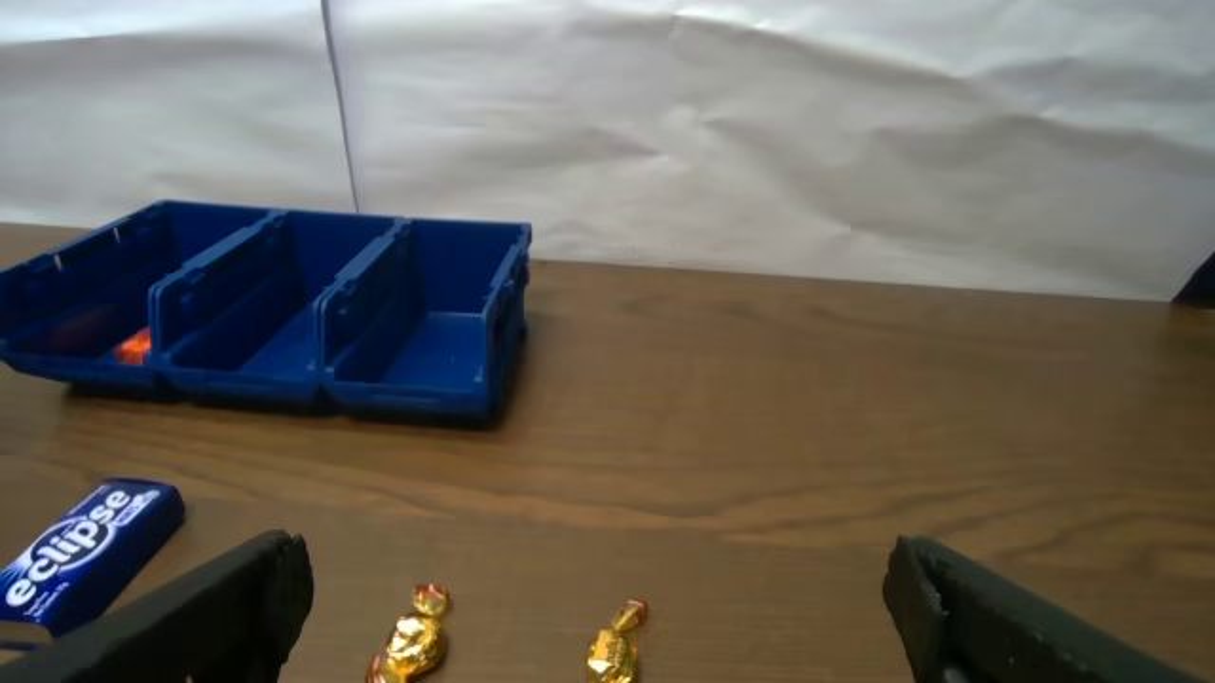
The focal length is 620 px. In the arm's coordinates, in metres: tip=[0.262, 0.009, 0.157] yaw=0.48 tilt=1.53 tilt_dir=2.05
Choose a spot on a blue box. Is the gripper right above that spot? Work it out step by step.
Blue box: pixel (86, 547)
Where the gripper would land: below the picture
Offset right in the picture ≈ -0.219 m
Offset up in the picture ≈ 0.107 m
Picture right, in the arm's axes = (cos(yaw), sin(yaw)) = (cos(0.48), sin(0.48)) = (0.887, 0.462)
Picture up, in the arm's axes = (-sin(yaw), cos(yaw)) = (-0.462, 0.887)
Move = offset right × picture right + offset up × picture up = -0.219 × (0.887, 0.462) + 0.107 × (-0.462, 0.887) = (-0.244, -0.006) m
Goal = tip + move = (0.262, 0.009) + (-0.244, -0.006) = (0.018, 0.003) m
Length of the move = √((-0.244)² + (-0.006)²) = 0.244 m
Lined up (within 0.02 m)? 0.244 ≥ 0.02, so no
